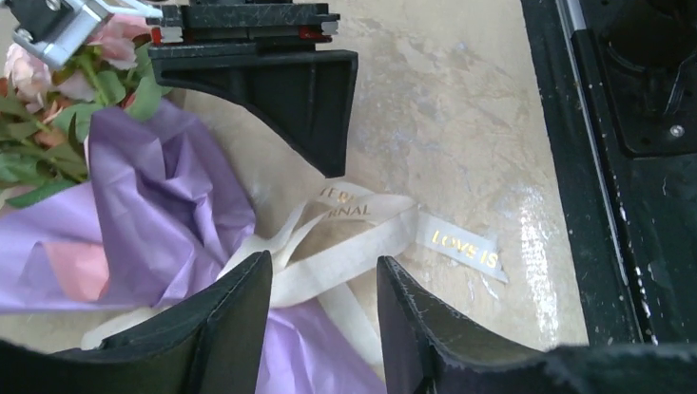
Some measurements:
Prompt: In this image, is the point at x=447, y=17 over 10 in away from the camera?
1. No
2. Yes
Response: 2

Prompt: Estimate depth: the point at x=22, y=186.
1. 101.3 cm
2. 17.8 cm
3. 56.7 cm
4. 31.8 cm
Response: 4

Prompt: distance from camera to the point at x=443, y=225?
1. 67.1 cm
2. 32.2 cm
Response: 2

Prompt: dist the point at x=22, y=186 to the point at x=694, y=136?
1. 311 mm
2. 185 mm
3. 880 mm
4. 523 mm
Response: 4

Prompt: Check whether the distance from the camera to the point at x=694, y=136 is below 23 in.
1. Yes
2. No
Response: 1

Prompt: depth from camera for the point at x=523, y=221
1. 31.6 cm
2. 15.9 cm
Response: 1

